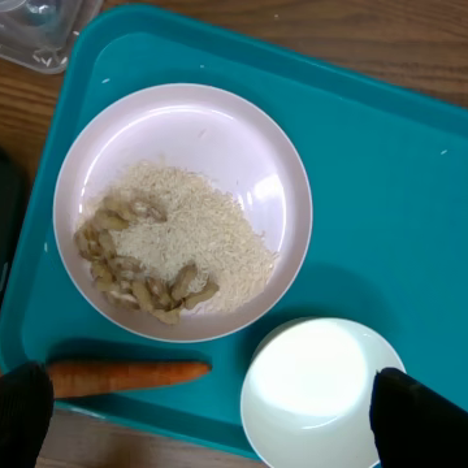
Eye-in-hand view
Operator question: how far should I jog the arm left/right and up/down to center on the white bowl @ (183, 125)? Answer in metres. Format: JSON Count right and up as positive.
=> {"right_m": -0.021, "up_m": 0.008}
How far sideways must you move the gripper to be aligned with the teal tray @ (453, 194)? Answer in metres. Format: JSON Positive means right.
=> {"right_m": 0.190}
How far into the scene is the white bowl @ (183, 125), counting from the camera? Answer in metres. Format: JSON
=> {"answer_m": 0.313}
